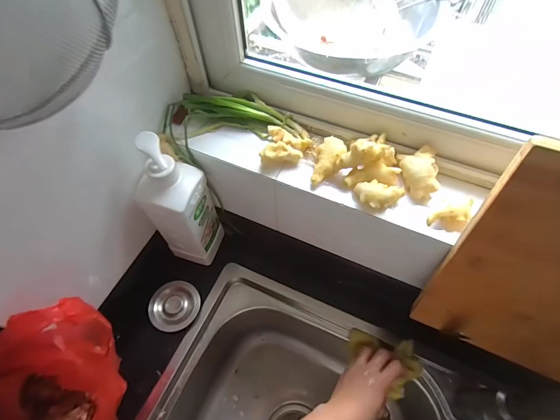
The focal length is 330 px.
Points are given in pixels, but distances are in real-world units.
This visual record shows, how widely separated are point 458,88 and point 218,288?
542 mm

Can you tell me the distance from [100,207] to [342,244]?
49.6cm

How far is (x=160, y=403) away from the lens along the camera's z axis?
50.5 cm

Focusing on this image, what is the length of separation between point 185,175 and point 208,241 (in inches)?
5.85

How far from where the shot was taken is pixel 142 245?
539 millimetres

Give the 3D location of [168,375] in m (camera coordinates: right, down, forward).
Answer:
(-0.175, 0.261, 0.520)

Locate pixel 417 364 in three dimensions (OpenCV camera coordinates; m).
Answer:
(0.210, 0.237, 0.507)

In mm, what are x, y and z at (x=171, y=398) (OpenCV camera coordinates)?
(-169, 294, 514)

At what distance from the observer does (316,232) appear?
757 mm

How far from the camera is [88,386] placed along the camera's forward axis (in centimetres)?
42.0

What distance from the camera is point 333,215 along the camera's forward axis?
75.1 centimetres

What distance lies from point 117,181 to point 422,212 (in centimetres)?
40.2

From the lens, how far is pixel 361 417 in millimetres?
438

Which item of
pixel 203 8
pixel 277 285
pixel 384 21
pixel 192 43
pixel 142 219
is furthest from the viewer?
pixel 384 21

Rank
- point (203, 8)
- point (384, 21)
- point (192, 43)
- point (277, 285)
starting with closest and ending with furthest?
1. point (203, 8)
2. point (192, 43)
3. point (277, 285)
4. point (384, 21)

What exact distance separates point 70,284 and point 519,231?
0.54 m

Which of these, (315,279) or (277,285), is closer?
(277,285)

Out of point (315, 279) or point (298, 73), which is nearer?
point (298, 73)

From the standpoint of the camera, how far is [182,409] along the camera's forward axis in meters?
0.54

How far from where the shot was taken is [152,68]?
1.431 feet

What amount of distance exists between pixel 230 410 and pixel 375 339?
336mm

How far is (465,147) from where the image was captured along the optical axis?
1.252 ft

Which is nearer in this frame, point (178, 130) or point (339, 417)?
point (339, 417)
